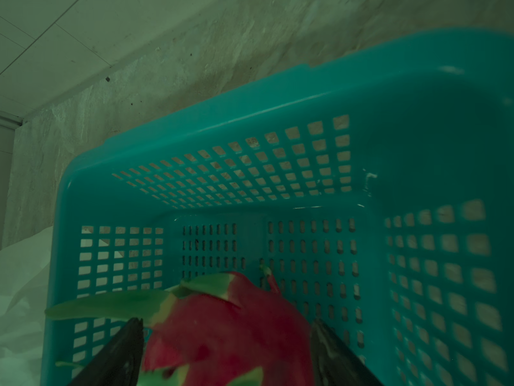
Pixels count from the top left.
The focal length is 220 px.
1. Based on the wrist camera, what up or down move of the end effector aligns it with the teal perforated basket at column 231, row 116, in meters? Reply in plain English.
The teal perforated basket at column 231, row 116 is 0.076 metres up.
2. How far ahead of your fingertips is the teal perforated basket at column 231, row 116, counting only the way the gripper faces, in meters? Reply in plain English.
Around 0.051 metres forward.
